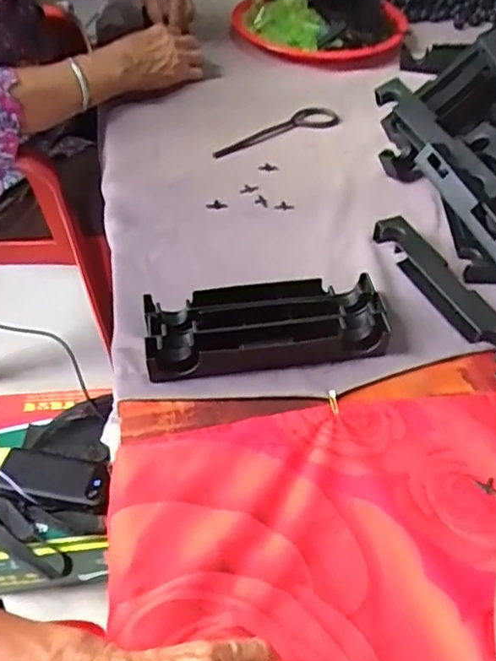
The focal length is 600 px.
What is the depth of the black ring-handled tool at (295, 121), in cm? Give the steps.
Edges: (213, 153), (340, 117)
Actual size across the line of sight ≈ 15.7 cm
Size in pixels = sqrt((340 - 213)^2 + (153 - 117)^2) = 132 px
Depth = focal length * actual size / size in pixels = 600 * 15.7 / 132 = 71.4 cm
